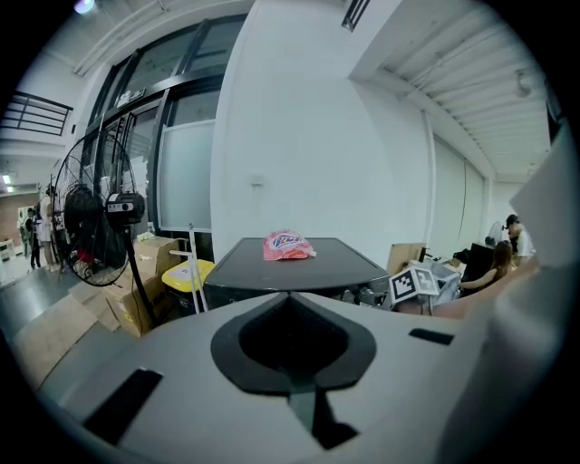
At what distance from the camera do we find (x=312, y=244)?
2.387 feet

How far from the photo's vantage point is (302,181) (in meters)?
1.05

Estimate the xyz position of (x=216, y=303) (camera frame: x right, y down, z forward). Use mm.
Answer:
(-216, 225, 350)

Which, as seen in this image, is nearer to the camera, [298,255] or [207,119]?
[298,255]

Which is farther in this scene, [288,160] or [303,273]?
[288,160]

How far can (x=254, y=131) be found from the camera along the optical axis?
945 mm

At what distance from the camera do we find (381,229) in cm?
117.7

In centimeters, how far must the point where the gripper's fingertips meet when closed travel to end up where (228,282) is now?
32.4

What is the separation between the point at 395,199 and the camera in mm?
1133

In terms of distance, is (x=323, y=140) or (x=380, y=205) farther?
(x=380, y=205)

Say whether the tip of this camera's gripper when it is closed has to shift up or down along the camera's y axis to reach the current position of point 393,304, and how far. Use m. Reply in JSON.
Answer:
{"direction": "down", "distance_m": 0.119}

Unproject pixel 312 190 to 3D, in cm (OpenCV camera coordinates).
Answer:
(19.0, -30.2, 106.6)

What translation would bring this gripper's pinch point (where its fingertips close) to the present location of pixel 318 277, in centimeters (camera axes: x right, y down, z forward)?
(8.4, 9.9, 29.0)

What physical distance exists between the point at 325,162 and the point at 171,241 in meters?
1.57

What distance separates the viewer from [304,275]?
417 millimetres

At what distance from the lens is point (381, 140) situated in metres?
1.01

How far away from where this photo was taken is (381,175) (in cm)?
107.8

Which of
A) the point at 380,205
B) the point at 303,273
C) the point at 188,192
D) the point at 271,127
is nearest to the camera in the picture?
the point at 303,273

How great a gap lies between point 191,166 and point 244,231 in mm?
992

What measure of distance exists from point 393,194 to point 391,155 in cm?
38.7

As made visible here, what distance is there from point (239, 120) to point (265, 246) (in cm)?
105.8

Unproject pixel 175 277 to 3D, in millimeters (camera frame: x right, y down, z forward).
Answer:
(-832, 366, 802)

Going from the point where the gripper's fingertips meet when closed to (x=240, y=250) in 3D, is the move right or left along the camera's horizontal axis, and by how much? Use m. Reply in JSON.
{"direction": "left", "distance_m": 0.234}

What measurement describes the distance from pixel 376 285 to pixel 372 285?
0.081 feet

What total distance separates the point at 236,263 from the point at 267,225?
2.050 ft

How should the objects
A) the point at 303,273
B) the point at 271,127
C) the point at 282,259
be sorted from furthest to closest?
1. the point at 271,127
2. the point at 282,259
3. the point at 303,273

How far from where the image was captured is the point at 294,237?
25.42 inches
